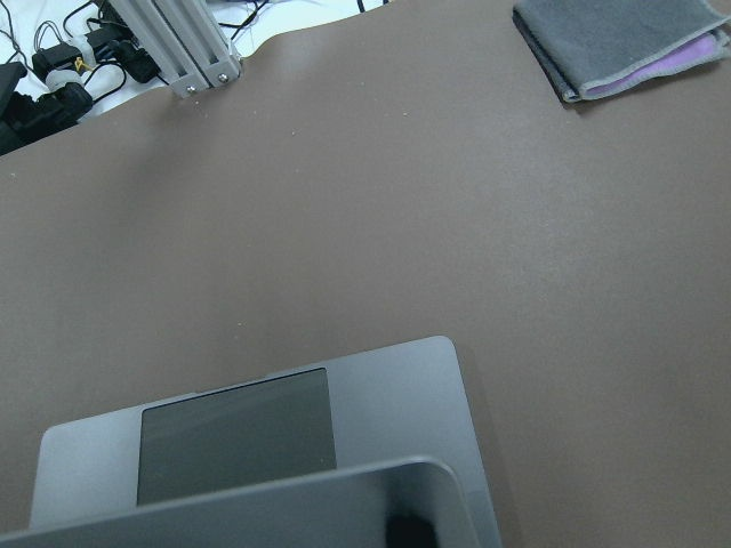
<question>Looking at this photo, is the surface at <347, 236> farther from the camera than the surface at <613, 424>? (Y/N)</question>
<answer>Y</answer>
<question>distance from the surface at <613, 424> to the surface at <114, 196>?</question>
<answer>44.4 cm</answer>
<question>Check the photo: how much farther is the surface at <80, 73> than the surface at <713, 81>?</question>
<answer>29.6 cm</answer>
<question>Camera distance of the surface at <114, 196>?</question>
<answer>48.6 cm</answer>
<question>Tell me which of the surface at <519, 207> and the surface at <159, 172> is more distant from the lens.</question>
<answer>The surface at <159, 172></answer>
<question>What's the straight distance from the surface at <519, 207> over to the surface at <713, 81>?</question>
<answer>16.7 cm</answer>
